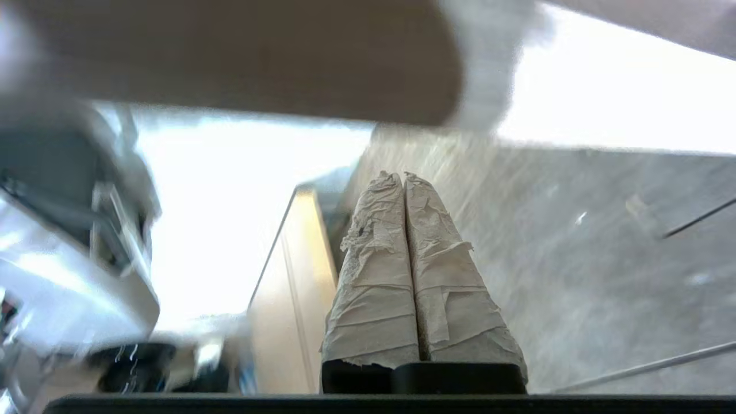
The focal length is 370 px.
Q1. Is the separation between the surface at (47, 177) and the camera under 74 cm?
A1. yes

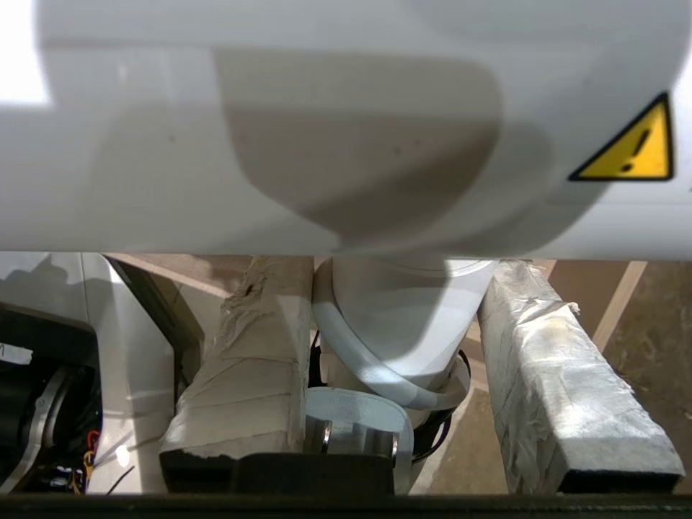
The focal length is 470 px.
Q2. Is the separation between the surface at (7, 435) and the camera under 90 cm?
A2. yes

